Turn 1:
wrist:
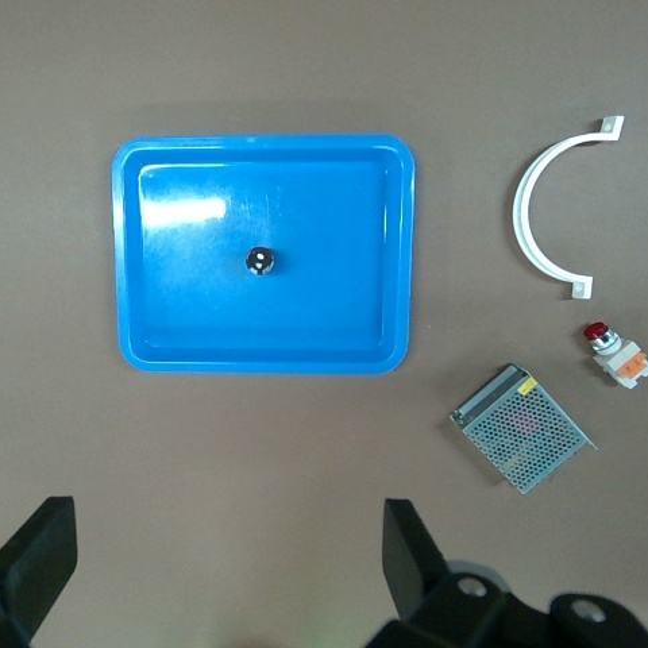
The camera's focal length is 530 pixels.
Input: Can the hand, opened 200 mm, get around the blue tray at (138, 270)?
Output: No
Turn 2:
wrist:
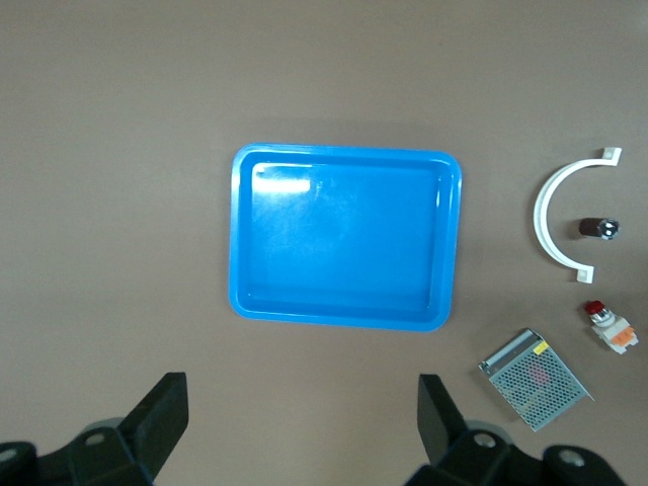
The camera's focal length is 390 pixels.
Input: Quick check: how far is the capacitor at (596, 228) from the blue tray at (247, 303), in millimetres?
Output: 517 mm
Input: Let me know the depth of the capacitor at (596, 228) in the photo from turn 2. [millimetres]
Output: 542 mm
